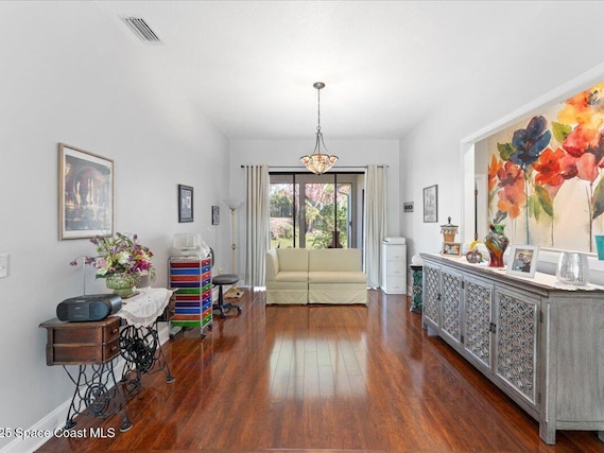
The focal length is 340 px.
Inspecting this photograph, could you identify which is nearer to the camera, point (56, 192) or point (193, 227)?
point (56, 192)

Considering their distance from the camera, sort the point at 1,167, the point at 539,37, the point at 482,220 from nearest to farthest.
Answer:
the point at 1,167
the point at 539,37
the point at 482,220

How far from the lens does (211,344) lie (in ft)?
12.5

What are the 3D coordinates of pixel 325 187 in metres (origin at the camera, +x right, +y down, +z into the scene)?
(0.51, -0.84, 7.20)

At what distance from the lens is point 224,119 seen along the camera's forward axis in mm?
5655

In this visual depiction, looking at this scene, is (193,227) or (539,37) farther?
(193,227)

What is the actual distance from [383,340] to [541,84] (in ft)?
9.56

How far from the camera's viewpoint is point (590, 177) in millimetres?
2656

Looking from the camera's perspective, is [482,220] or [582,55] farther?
[482,220]

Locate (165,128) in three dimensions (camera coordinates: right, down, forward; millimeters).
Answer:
(-1592, -1139, 3972)

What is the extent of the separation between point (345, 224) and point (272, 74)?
13.1 feet

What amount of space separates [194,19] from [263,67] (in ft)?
3.22

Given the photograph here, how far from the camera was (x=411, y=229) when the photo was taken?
20.4 ft

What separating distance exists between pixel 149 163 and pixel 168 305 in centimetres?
152

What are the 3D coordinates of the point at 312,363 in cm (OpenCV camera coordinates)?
(11, 132, 324)

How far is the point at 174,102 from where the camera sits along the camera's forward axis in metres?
4.20

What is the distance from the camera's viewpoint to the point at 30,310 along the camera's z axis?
6.87 feet

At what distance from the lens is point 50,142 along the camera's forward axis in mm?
2228

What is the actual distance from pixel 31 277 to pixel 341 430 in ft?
7.10

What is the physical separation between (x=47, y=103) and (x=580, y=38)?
3.62m

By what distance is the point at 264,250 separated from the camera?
6.88 meters

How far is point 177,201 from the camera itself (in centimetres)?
435

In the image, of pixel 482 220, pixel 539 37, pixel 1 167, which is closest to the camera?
pixel 1 167
